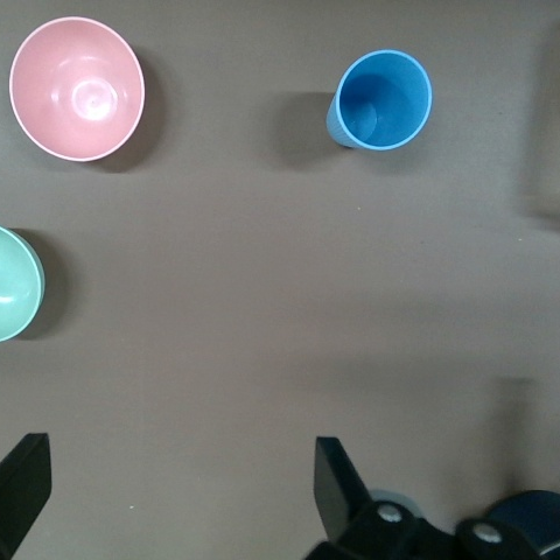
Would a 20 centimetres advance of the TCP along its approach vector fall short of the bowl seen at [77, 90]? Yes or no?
yes
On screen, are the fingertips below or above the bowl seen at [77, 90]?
below
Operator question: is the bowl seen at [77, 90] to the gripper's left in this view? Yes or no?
yes
